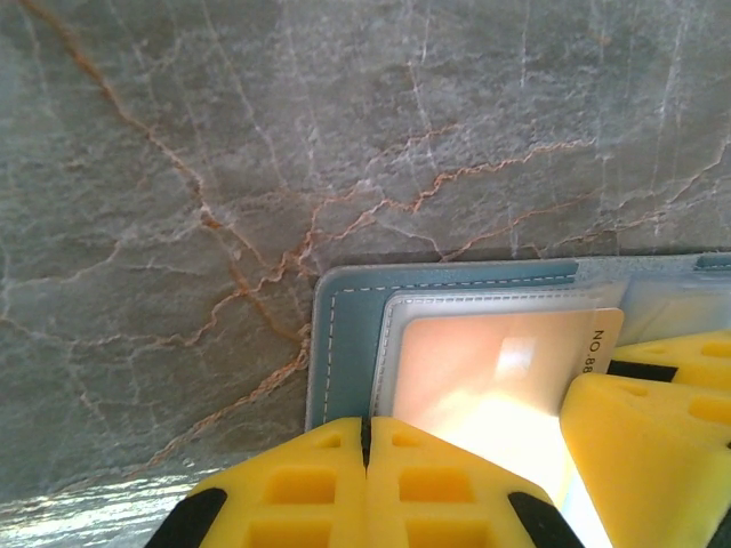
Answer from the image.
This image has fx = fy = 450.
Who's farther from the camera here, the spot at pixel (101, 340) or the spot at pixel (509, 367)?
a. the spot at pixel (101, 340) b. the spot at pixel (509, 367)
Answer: b
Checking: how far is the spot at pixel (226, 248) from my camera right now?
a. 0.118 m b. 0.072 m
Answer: b
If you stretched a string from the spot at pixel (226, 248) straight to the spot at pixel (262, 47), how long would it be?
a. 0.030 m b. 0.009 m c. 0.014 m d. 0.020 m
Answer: a
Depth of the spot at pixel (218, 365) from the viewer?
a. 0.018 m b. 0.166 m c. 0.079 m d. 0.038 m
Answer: c
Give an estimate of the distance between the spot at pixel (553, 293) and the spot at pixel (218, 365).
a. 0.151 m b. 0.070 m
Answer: b
